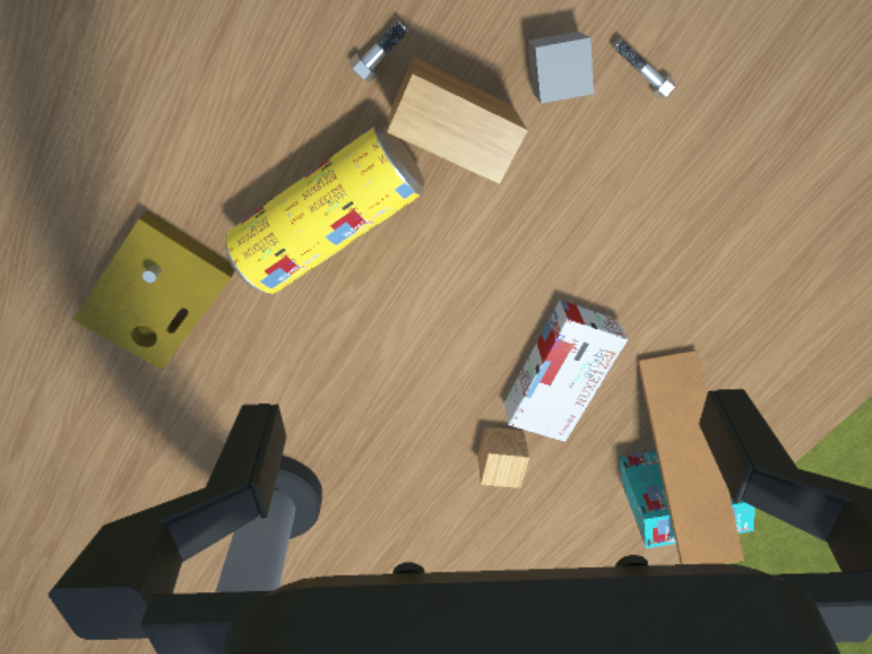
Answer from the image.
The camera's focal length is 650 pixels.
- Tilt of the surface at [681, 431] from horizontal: 35 degrees
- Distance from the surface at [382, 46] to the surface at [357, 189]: 90mm
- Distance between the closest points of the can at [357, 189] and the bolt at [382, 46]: 27mm
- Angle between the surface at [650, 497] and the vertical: 0 degrees
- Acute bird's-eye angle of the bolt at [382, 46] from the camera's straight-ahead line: 48 degrees
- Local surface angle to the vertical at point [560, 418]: 90 degrees
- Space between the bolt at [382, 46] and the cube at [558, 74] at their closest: 76mm
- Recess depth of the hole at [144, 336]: 14mm
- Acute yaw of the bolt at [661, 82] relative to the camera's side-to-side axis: 38 degrees
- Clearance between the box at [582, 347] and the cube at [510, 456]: 22mm
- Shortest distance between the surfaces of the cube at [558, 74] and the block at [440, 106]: 15mm
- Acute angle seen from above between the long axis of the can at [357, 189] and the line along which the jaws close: 33 degrees
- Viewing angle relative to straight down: 31 degrees
